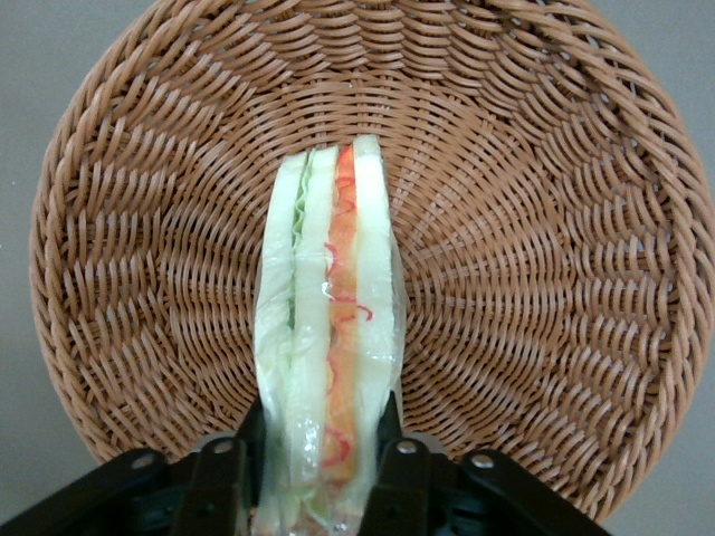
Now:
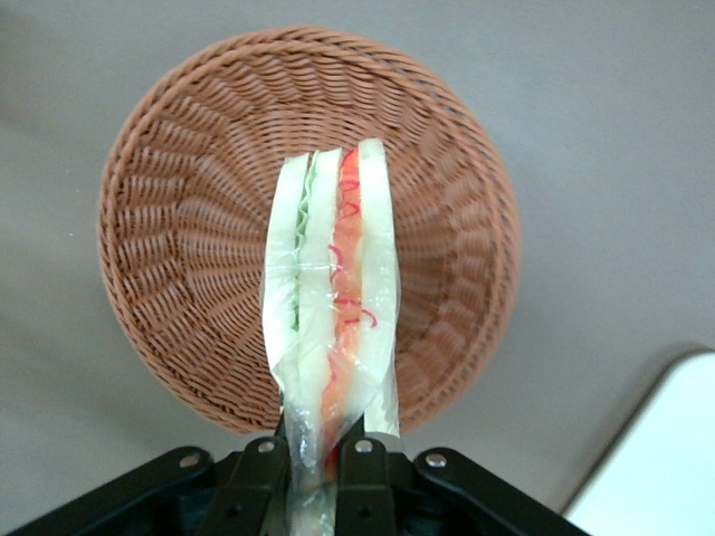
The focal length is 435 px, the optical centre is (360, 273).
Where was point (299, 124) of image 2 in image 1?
[361, 103]
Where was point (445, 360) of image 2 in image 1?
[563, 473]
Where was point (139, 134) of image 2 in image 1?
[109, 95]
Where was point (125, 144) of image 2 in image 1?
[86, 110]
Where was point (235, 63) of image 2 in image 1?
out of view
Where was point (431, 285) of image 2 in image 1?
[536, 353]
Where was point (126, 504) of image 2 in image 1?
on the gripper
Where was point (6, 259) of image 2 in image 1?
out of view
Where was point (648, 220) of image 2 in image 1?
out of view
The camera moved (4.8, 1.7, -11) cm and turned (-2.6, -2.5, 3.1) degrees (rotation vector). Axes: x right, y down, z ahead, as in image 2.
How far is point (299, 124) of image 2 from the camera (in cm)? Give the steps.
Same point in image 1: (361, 103)
Lens distortion: small
Corrected for the turn = (361, 103) rotated by (2.6, 2.5, -3.1) degrees = (370, 79)
Shift in x = 370 - 299 = 71 px
Pixels from centre = 370 - 360 = 10 px
Depth = (focal length * move right - pixels from centre * move ahead) / shift = (435 * 4.8 - 10 * (-11)) / 71 = (2088 - (-110)) / 71 = 2198 / 71 = 31.0 cm
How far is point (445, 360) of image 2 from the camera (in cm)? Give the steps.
Same point in image 1: (563, 473)
Lens distortion: small
Corrected for the turn = (563, 473) rotated by (2.6, 2.5, -3.1) degrees = (593, 442)
Shift in x = 593 - 445 = 148 px
Pixels from centre = 593 - 360 = 233 px
Depth = (focal length * move right - pixels from centre * move ahead) / shift = (435 * 4.8 - 233 * (-11)) / 148 = (2088 - (-2563)) / 148 = 4651 / 148 = 31.4 cm
